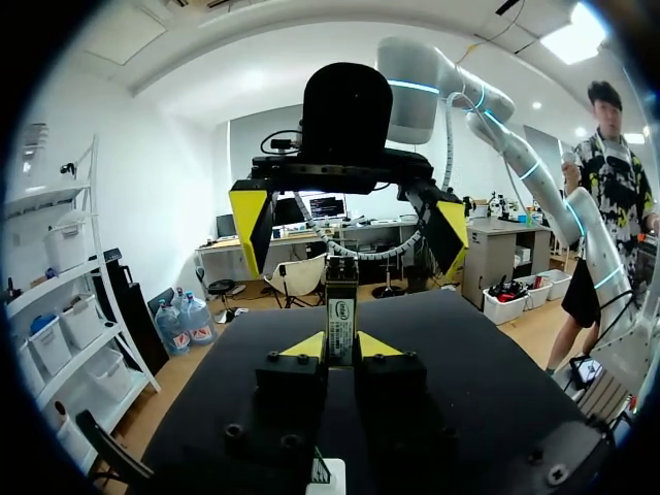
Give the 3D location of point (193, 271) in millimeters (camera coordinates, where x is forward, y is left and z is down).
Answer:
(2269, 1841, 247)

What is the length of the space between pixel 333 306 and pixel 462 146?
3.471 m

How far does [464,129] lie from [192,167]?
12.999 feet

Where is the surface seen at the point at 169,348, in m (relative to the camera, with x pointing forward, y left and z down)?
(1.328, 1.499, 0.845)

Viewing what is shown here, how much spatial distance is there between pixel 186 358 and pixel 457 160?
3989 millimetres

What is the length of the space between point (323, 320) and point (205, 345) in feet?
5.508

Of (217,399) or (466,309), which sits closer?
(217,399)

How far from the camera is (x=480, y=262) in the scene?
64.79 inches

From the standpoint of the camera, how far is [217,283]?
206.9 cm

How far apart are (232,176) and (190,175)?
0.703m

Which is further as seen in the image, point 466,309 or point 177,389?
point 177,389

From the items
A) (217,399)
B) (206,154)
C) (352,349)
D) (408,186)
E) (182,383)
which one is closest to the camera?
(352,349)

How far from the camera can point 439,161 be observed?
8.776 ft

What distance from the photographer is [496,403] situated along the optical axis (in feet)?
0.671

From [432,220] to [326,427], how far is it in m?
0.309

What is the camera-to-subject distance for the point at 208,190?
266.7 centimetres

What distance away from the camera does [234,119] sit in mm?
2609

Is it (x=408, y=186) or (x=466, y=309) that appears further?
(x=466, y=309)

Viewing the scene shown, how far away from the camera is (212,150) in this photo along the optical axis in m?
2.682

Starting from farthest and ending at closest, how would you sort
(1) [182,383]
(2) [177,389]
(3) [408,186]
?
(1) [182,383] → (2) [177,389] → (3) [408,186]

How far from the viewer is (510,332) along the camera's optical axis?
48.87 inches

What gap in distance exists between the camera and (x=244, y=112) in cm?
252.9

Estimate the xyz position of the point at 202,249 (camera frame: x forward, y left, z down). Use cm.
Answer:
(230.4, 170.1, -3.7)
